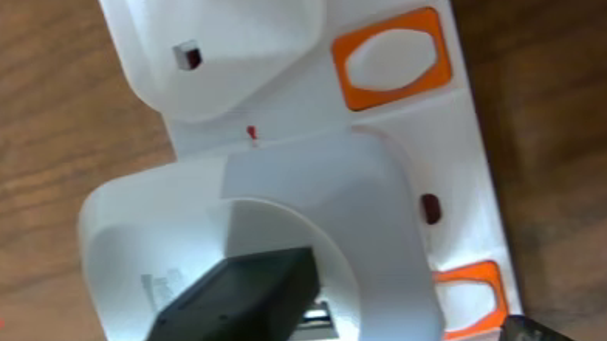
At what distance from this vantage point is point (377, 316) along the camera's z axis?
0.08 meters

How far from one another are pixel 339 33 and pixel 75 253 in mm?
119

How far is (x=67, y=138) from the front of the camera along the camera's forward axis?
0.503 feet

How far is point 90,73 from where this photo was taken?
0.478 ft

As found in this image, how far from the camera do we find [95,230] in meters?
0.09

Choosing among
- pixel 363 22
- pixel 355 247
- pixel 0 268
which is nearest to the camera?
pixel 355 247

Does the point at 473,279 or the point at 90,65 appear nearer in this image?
the point at 473,279

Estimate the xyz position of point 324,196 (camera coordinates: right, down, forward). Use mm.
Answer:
(3, 4, 81)

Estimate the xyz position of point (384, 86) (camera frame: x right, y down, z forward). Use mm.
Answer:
(16, -17, 105)

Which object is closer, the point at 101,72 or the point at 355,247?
the point at 355,247

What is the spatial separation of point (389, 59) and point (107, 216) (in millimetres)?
63

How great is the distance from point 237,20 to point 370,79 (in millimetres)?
30

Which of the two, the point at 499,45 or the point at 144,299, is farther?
the point at 499,45

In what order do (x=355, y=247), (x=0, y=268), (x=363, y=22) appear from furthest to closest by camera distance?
(x=0, y=268) → (x=363, y=22) → (x=355, y=247)

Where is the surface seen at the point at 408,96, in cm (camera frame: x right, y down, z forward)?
(2.0, -1.5, 10.6)

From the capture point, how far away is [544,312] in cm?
13.3

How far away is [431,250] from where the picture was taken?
0.11 meters

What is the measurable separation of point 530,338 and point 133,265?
0.07m

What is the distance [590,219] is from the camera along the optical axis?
12.5 cm

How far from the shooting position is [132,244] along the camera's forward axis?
0.09m

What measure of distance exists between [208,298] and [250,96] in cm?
5.3

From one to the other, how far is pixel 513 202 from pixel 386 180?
0.06 metres

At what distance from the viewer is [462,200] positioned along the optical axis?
0.361ft
